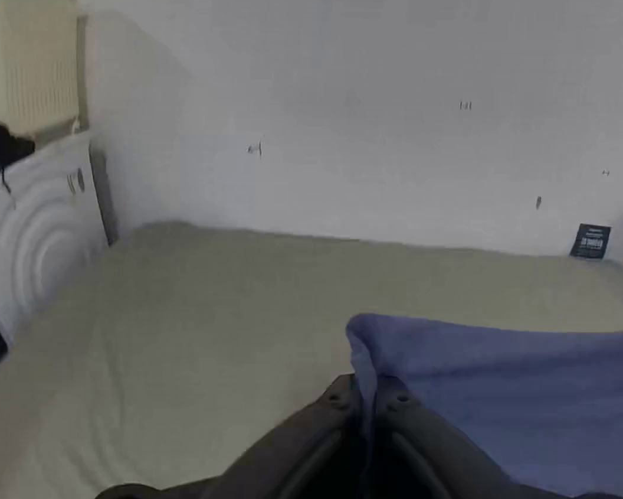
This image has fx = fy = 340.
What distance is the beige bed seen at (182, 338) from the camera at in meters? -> about 0.674 m
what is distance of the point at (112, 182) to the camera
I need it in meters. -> about 1.192 m
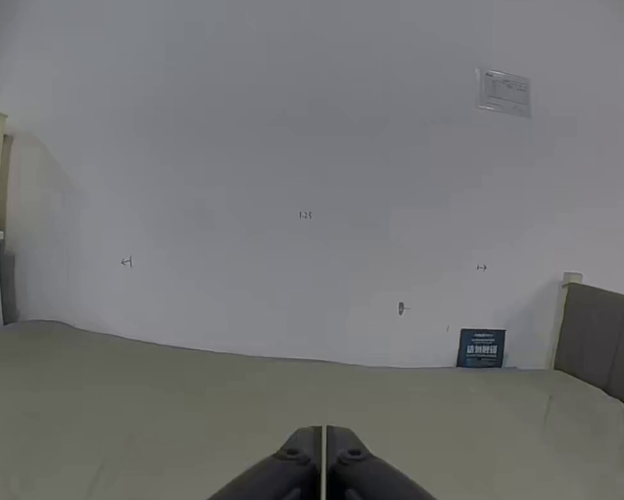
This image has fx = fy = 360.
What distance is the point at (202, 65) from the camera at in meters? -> about 1.177 m
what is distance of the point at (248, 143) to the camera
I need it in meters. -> about 1.180 m
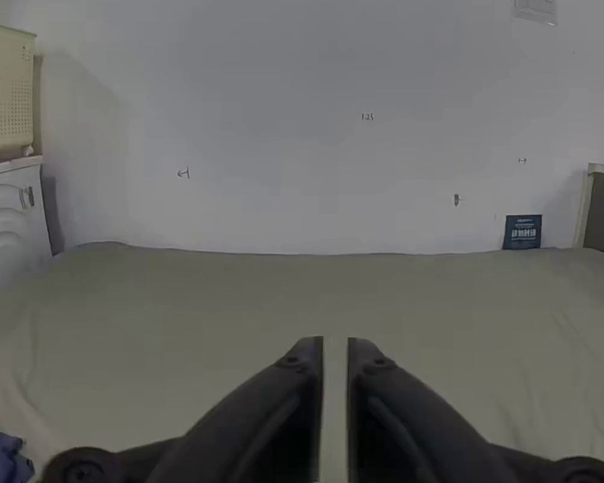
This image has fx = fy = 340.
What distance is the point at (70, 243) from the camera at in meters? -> about 1.290 m
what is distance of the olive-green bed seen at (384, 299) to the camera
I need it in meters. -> about 0.825 m
